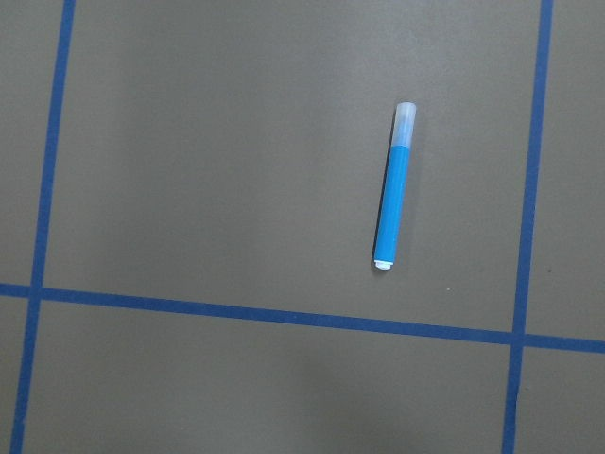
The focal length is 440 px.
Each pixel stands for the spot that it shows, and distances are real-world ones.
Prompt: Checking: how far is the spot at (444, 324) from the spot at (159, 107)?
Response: The spot at (444, 324) and the spot at (159, 107) sit about 29.4 centimetres from each other.

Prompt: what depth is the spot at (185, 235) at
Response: In camera coordinates, the spot at (185, 235) has a depth of 35.8 centimetres.

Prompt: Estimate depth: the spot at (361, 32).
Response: From the look of it, the spot at (361, 32) is 36.3 centimetres from the camera.

